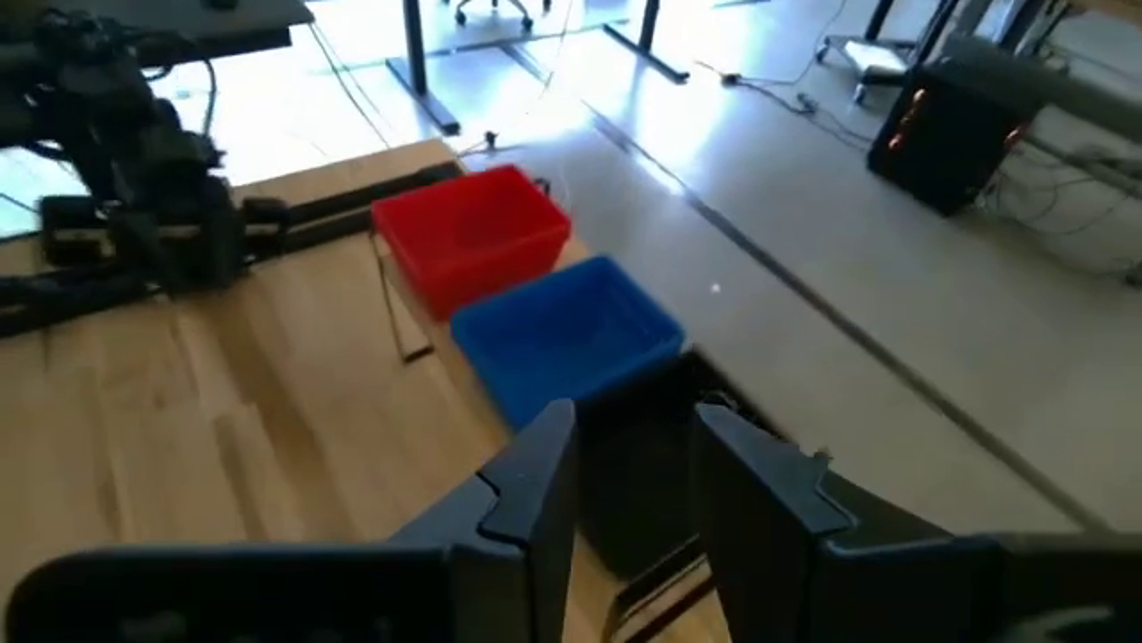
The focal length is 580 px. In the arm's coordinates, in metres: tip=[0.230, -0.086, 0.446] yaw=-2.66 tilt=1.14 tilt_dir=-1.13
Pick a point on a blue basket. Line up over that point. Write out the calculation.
Blue basket: at (568, 333)
Going straight down, the gripper lands: below the image
Error right in the image ≈ 0.003 m
Error up in the image ≈ 0.311 m
Image right, in the arm's axes = (cos(yaw), sin(yaw)) = (cos(-2.66), sin(-2.66)) = (-0.886, -0.463)
Image up, in the arm's axes = (-sin(yaw), cos(yaw)) = (0.463, -0.886)
Move = error right × image right + error up × image up = 0.003 × (-0.886, -0.463) + 0.311 × (0.463, -0.886) = (0.141, -0.277) m
New position = tip + move = (0.230, -0.086) + (0.141, -0.277) = (0.371, -0.363) m
Length of the move = √(0.141² + (-0.277)²) = 0.311 m
Already lined up (within 0.02 m)? 0.311 ≥ 0.02, so no
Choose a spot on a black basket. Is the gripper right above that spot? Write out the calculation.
Black basket: at (636, 417)
Going straight down, the gripper lands: below the image
Error right in the image ≈ 0.059 m
Error up in the image ≈ 0.213 m
Image right, in the arm's axes = (cos(yaw), sin(yaw)) = (cos(-2.66), sin(-2.66)) = (-0.886, -0.463)
Image up, in the arm's axes = (-sin(yaw), cos(yaw)) = (0.463, -0.886)
Move = error right × image right + error up × image up = 0.059 × (-0.886, -0.463) + 0.213 × (0.463, -0.886) = (0.046, -0.216) m
New position = tip + move = (0.230, -0.086) + (0.046, -0.216) = (0.276, -0.302) m
Length of the move = √(0.046² + (-0.216)²) = 0.221 m
Lined up (within 0.02 m)? 0.221 ≥ 0.02, so no
